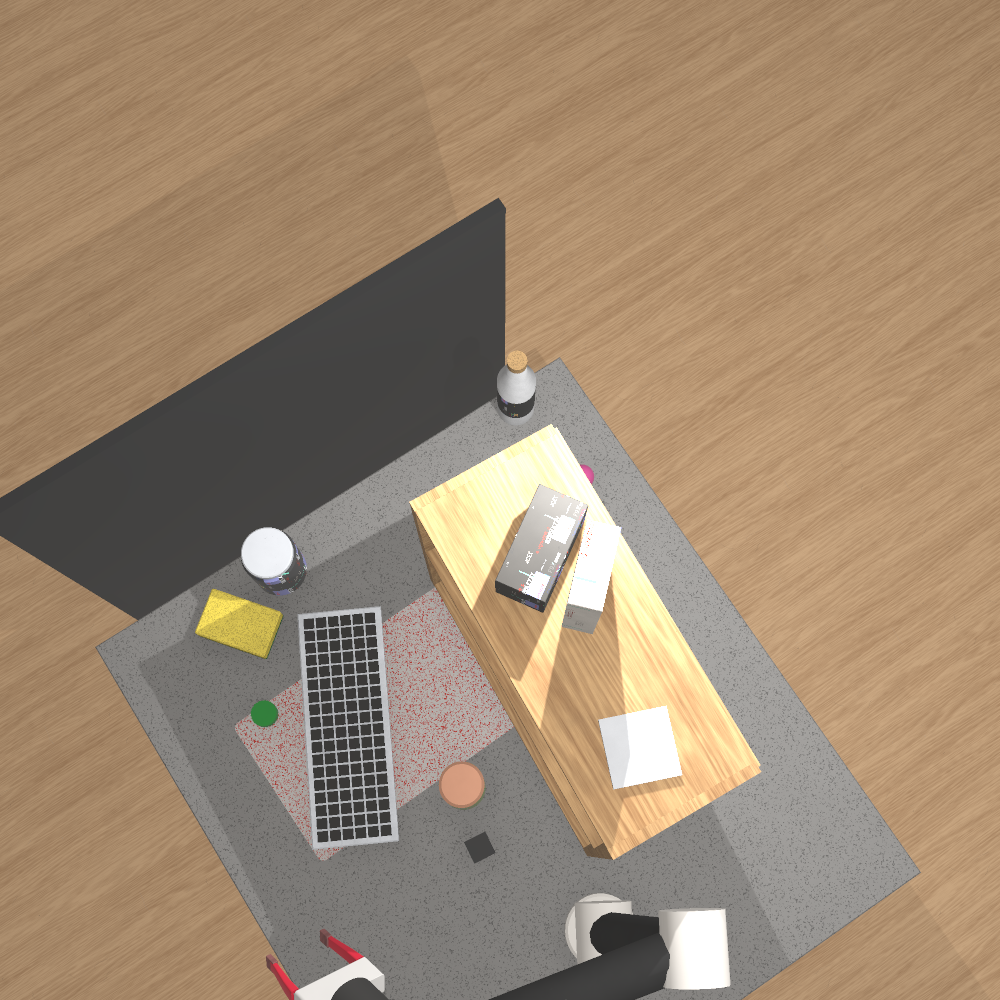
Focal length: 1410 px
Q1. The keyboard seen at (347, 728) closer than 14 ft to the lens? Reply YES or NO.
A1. YES

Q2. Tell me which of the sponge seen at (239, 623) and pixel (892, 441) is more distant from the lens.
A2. pixel (892, 441)

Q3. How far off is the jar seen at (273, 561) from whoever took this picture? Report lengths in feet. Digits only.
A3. 6.8

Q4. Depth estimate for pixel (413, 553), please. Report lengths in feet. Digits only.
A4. 7.3

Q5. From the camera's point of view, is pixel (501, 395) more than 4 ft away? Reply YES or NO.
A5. YES

